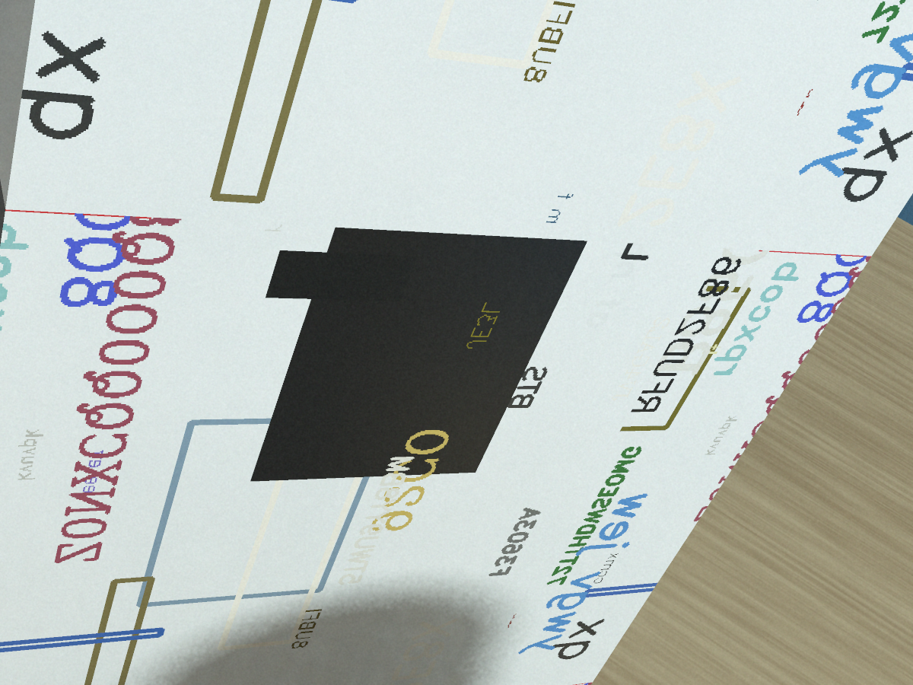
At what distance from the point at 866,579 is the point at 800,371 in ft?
0.34

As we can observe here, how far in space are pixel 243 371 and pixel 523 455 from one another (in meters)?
0.06

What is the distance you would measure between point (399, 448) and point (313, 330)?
3.6 cm

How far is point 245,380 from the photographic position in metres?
0.20

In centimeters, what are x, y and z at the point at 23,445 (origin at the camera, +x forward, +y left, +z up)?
(19.9, 6.5, -1.6)

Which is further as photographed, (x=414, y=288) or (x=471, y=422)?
(x=471, y=422)

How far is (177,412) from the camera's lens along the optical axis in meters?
0.20

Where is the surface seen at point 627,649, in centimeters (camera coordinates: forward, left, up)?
(37.0, -4.8, -8.6)

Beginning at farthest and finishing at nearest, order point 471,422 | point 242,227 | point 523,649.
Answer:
point 523,649 > point 471,422 > point 242,227

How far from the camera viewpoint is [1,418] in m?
0.19

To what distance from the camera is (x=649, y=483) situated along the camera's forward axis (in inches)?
10.42

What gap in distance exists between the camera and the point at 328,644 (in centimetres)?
26.5

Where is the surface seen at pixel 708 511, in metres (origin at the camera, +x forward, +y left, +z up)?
(0.427, -0.082, -0.055)

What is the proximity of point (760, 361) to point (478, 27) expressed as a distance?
103 mm

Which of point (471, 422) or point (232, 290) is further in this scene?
point (471, 422)

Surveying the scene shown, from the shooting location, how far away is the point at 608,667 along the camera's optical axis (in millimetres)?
363

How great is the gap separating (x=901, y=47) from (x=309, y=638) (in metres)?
0.15

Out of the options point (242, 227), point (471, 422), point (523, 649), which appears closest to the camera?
point (242, 227)

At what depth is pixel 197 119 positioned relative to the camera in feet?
0.56

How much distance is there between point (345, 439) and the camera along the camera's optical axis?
0.732 feet

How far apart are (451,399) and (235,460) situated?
0.04 metres

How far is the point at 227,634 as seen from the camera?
251 millimetres
